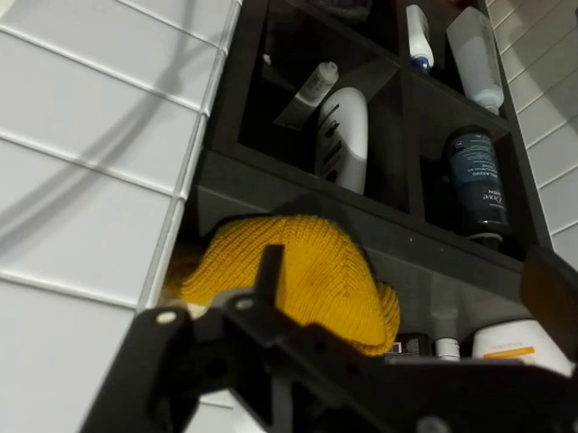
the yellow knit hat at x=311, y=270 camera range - 35 centimetres
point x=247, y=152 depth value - 37 centimetres
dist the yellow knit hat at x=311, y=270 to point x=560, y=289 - 23 centimetres
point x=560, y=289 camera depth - 13 centimetres
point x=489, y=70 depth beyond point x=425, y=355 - 14 centimetres
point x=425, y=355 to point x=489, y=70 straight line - 45 centimetres
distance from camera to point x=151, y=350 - 10 centimetres
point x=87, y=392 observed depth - 21 centimetres
